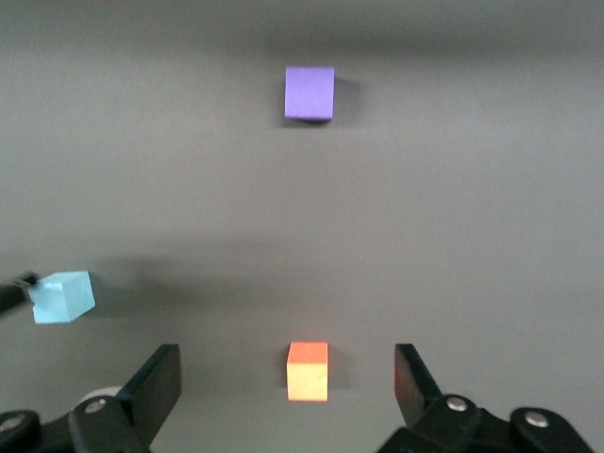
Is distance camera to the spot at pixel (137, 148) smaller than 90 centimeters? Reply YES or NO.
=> YES
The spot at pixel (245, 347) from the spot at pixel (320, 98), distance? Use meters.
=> Best guess: 0.411 meters.
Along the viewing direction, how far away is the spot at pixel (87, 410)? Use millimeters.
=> The depth is 106 millimeters.
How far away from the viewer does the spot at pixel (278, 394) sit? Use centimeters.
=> Its depth is about 62.6 centimeters.
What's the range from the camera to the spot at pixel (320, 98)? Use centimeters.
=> Roughly 46.5 centimeters from the viewpoint.
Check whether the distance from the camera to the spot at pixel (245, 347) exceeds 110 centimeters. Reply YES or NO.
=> NO
